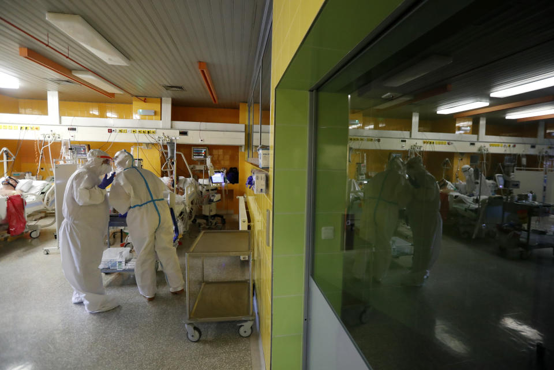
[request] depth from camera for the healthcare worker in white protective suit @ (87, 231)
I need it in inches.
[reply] 116.9
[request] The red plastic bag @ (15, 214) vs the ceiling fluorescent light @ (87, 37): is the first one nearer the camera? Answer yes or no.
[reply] no
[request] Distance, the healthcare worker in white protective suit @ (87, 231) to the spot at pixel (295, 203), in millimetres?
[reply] 2275
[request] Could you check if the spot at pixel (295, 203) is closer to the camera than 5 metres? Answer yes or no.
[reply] yes
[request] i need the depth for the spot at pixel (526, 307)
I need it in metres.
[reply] 0.895
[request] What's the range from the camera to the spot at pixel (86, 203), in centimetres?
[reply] 294.3
